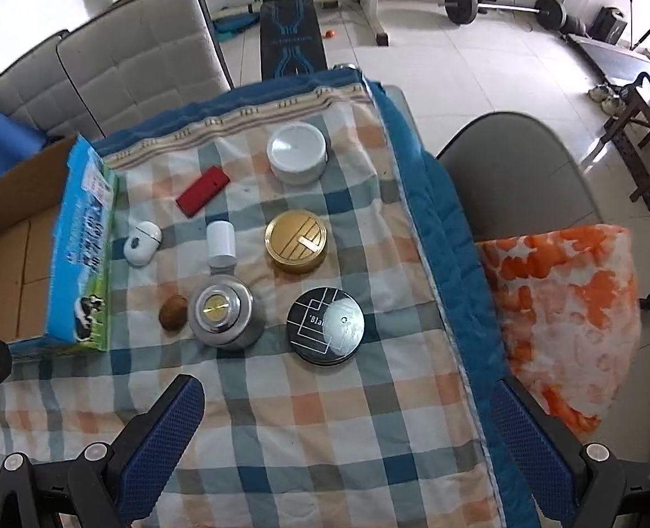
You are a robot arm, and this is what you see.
Q: Which object has the greater depth, pixel (x=136, y=108) or pixel (x=133, y=266)?
A: Pixel (x=136, y=108)
Q: Which object has the greater depth, pixel (x=206, y=374) or pixel (x=162, y=212)?
A: Pixel (x=162, y=212)
Q: Which object has the greater depth, pixel (x=392, y=197) or pixel (x=595, y=373)?
A: Pixel (x=392, y=197)
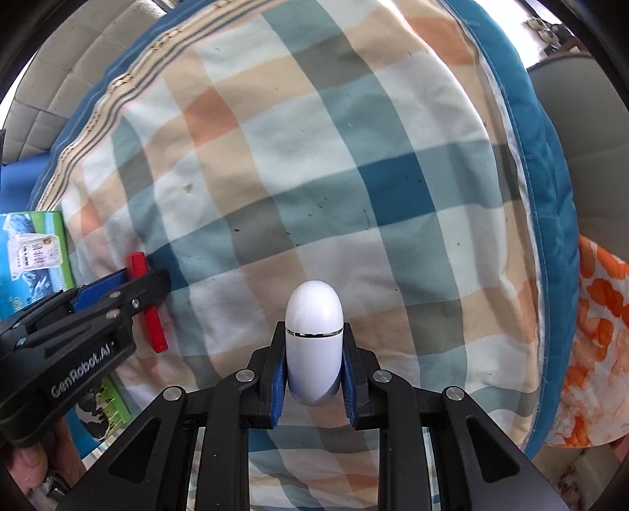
Q: Which object has the greater depth, pixel (x=379, y=410) or pixel (x=264, y=131)?
A: Pixel (x=264, y=131)
Q: Which object has the greater depth, pixel (x=138, y=276) or pixel (x=253, y=400)?
A: Pixel (x=138, y=276)
Q: Which object has the greater depth, pixel (x=506, y=174) or pixel (x=234, y=162)?
A: Pixel (x=234, y=162)
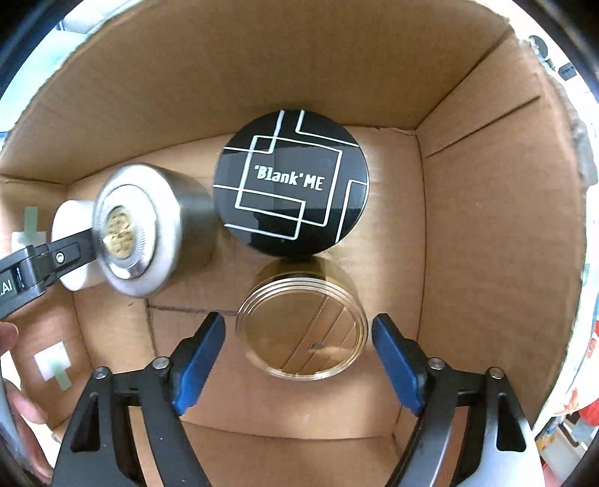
Q: Which object has the greater depth, pixel (x=317, y=231) or pixel (x=425, y=216)?
A: Pixel (x=425, y=216)
Q: Which object has the greater depth, pixel (x=316, y=180) or pixel (x=206, y=411)?
A: Pixel (x=206, y=411)
Q: Which object has the greater depth, pixel (x=237, y=243) or pixel (x=150, y=418)?
A: Pixel (x=237, y=243)
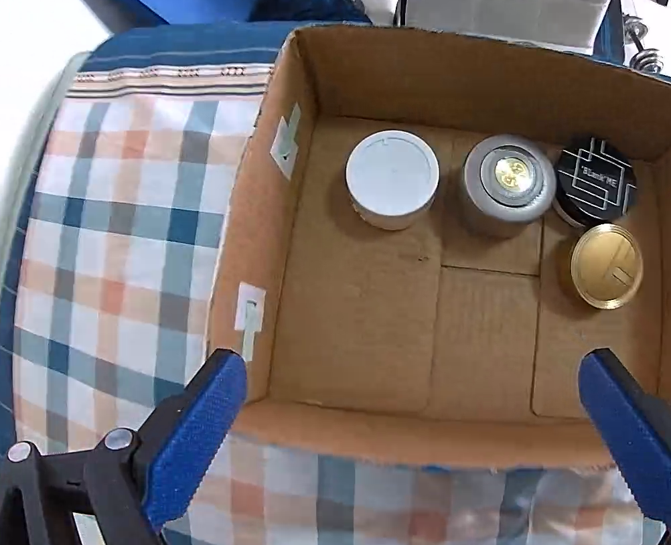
Q: Which object has the greater depth, pixel (x=369, y=296) or pixel (x=496, y=76)?
A: Pixel (x=369, y=296)
